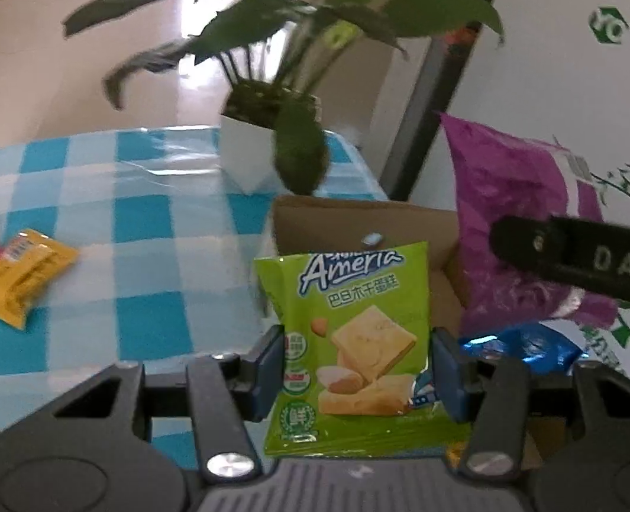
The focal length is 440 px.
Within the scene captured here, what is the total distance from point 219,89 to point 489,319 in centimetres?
116.8

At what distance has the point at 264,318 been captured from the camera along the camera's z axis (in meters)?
0.322

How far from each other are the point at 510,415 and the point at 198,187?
388mm

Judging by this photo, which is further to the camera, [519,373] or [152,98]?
[152,98]

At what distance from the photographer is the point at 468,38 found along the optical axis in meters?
0.463

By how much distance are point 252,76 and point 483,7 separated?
0.218 m

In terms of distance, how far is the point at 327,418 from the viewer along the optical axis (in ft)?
0.455

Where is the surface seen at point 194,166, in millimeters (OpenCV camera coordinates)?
(-126, -91, 438)

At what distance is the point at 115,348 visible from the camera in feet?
0.953

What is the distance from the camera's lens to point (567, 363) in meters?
0.265

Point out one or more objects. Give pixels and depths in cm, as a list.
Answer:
- white pot [246,153]: 39.1 cm
- green snack packet [351,355]: 14.4 cm
- yellow packet [22,278]: 28.7 cm
- open cardboard box [341,222]: 33.7 cm
- blue-and-white checked tablecloth [128,212]: 37.6 cm

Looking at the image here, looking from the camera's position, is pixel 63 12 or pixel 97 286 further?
pixel 63 12

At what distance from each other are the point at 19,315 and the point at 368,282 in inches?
10.76

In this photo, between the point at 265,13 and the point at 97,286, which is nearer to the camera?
the point at 265,13

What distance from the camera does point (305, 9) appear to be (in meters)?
0.258

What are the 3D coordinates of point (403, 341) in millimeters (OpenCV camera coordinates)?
(29, 29, 144)

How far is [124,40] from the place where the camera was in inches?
50.20

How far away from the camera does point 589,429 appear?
0.202 ft
